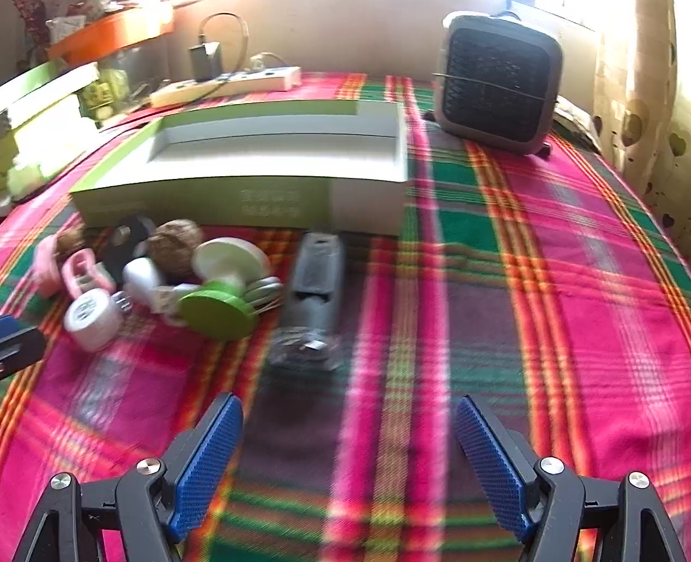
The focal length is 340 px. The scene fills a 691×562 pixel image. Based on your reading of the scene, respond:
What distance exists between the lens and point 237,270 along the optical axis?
0.450 feet

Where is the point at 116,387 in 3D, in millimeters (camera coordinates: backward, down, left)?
(-121, 46, 104)

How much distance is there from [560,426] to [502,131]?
258 mm

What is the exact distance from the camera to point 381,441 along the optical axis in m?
0.110

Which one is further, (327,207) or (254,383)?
(327,207)

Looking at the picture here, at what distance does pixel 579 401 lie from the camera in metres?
0.115

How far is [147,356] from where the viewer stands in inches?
5.23

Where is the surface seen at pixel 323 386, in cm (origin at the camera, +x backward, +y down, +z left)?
(-12.5, 4.0, 0.9)

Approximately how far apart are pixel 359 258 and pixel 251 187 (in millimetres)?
70

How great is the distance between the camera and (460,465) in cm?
10.2

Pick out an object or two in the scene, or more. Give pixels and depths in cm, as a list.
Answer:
- spool (221, 310): 12.4 cm
- grey heater (499, 91): 24.2 cm
- cap (90, 321): 12.4 cm

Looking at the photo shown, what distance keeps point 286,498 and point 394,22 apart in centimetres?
68.3

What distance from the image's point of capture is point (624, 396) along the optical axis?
11.3cm

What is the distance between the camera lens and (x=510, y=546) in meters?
0.078

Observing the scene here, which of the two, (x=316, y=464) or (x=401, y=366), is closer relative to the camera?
(x=316, y=464)

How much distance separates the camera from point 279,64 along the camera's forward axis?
553mm

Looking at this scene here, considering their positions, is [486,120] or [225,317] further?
[486,120]

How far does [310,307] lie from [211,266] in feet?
0.156
